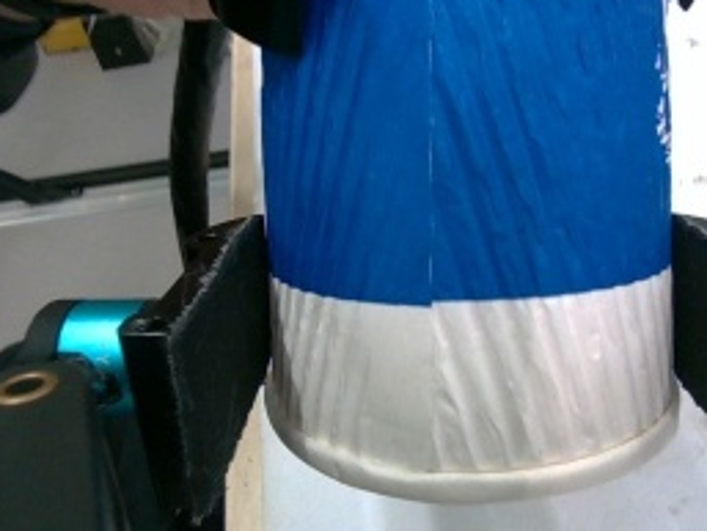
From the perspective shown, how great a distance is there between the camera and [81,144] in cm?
186.3

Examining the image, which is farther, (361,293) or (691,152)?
(691,152)

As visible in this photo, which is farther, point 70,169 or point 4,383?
point 70,169

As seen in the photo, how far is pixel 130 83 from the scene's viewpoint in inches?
83.98

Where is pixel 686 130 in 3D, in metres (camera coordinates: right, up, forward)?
(0.174, 0.071, 0.298)

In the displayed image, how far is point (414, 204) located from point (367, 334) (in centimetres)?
1.9

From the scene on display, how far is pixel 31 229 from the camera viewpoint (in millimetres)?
1592

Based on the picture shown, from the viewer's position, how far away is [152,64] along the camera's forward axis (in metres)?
2.239

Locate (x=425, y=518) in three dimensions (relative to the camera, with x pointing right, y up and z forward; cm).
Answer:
(2.2, -7.6, 17.6)

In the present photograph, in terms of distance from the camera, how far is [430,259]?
0.079m

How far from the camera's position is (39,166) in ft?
5.912

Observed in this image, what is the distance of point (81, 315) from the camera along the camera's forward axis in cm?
9.1

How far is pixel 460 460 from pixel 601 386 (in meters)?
0.023

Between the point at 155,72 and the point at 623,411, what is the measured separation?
91.49 inches

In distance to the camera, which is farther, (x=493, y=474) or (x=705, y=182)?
(x=705, y=182)

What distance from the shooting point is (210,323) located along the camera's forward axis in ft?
0.283

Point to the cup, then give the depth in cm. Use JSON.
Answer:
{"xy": [469, 207], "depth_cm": 7.7}

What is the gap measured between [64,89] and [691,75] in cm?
223.9
